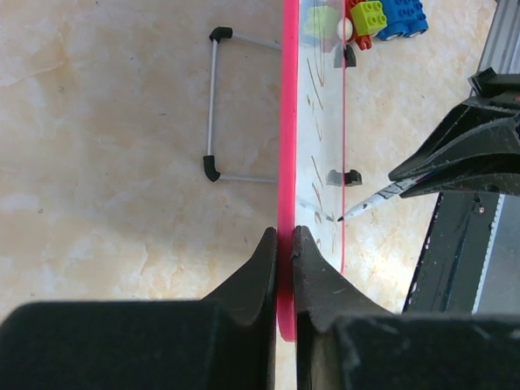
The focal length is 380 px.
### How far must the fingertips go to be at the marker at (398, 187) in millimeters?
174

